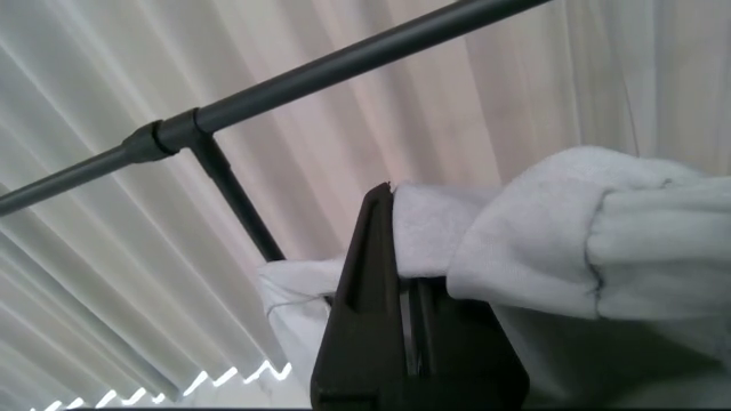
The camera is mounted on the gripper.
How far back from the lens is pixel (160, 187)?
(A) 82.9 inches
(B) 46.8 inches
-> B
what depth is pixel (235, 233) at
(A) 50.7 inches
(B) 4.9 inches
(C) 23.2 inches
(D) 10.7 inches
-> A
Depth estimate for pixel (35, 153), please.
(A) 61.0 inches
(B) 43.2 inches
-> B
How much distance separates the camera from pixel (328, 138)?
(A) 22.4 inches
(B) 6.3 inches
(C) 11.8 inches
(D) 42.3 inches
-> D
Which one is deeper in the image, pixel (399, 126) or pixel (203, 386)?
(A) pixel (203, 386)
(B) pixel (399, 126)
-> A
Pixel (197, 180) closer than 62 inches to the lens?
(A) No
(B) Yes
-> B
